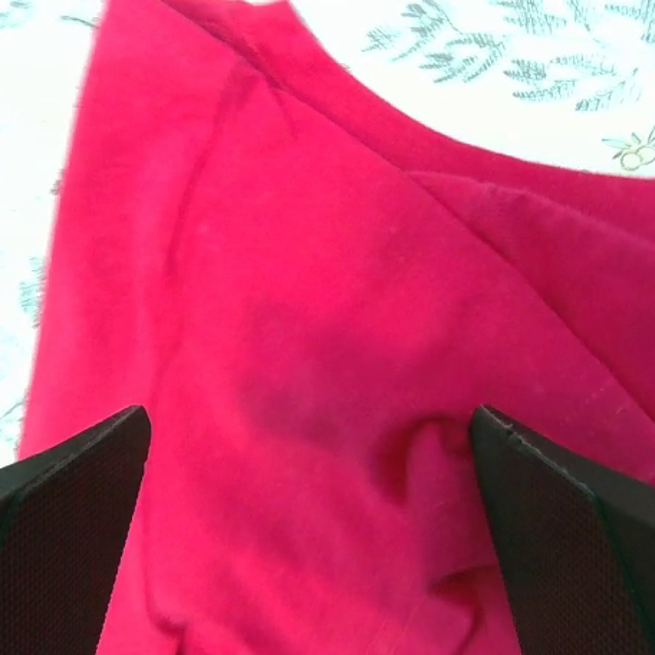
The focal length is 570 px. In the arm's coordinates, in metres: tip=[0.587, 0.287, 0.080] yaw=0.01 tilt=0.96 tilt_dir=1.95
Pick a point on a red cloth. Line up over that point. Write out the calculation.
Red cloth: pixel (299, 273)
Going straight down, the gripper lands at: (363, 404)
Error right in the image ≈ -0.023 m
Error up in the image ≈ 0.043 m
Image right, in the arm's axes = (cos(yaw), sin(yaw)) = (cos(0.01), sin(0.01)) = (1.000, 0.010)
Image up, in the arm's axes = (-sin(yaw), cos(yaw)) = (-0.010, 1.000)
Move = error right * image right + error up * image up = -0.023 * (1.000, 0.010) + 0.043 * (-0.010, 1.000) = (-0.023, 0.043) m
Target = tip + move = (0.587, 0.287) + (-0.023, 0.043) = (0.564, 0.330) m
Length of the move = sqrt((-0.023)^2 + 0.043^2) = 0.049 m
Lined up already (within 0.02 m)? 0.049 >= 0.02, so no
